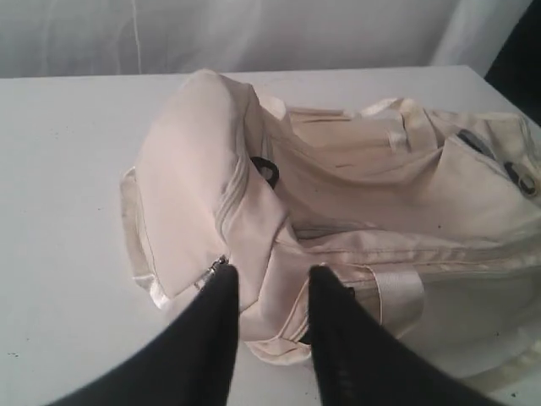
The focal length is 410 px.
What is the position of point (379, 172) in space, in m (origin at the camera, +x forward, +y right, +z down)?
(0.525, 0.138, -0.015)

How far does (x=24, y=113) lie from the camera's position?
0.60m

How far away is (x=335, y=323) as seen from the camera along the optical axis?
0.280 ft

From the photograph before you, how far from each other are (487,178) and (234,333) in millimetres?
471

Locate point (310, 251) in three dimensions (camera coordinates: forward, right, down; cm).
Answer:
(29.1, 2.9, 4.7)

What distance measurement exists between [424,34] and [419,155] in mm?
502

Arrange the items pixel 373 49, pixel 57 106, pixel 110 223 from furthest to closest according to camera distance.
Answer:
1. pixel 373 49
2. pixel 57 106
3. pixel 110 223

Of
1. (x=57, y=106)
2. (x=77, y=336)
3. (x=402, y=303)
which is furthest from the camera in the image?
(x=57, y=106)

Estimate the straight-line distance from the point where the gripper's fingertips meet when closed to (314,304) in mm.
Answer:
18

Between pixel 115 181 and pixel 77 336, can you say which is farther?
pixel 115 181

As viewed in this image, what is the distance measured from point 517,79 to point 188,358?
1.15 metres

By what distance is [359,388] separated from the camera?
0.06 m

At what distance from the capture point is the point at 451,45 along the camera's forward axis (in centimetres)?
97.2

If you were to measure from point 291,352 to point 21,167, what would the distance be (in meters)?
0.41

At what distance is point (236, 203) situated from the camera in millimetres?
303

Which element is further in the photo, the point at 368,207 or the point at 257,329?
the point at 368,207

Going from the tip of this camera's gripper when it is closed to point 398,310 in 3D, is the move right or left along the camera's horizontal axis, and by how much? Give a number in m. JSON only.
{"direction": "right", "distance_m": 0.089}

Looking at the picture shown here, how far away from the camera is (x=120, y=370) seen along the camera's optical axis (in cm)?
6.9

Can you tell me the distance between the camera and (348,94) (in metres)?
0.80

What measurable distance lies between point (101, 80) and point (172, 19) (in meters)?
0.16

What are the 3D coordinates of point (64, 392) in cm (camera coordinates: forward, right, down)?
(34.5, -16.8, 17.0)

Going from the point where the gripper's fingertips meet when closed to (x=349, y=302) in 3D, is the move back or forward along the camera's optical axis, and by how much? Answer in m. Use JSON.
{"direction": "back", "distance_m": 0.026}

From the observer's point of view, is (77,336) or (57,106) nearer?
(77,336)

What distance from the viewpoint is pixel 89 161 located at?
1.807 feet

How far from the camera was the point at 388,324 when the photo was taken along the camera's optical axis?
0.29m

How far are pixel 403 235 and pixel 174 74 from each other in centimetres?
56.1

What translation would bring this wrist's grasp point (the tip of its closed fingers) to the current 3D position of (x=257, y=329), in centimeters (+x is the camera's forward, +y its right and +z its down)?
(18.9, -1.0, 7.5)
